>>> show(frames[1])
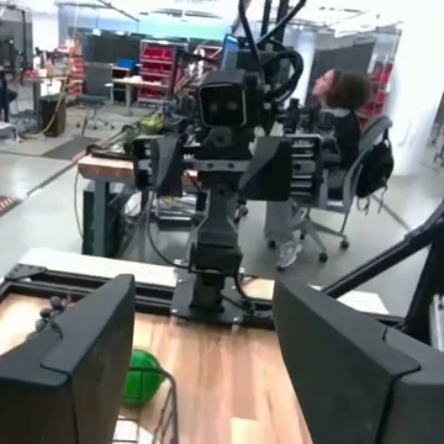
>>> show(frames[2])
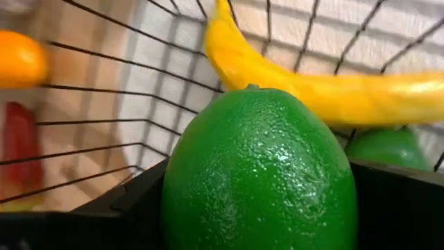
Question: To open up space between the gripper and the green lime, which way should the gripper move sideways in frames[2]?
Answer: Left

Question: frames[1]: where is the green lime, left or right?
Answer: Left

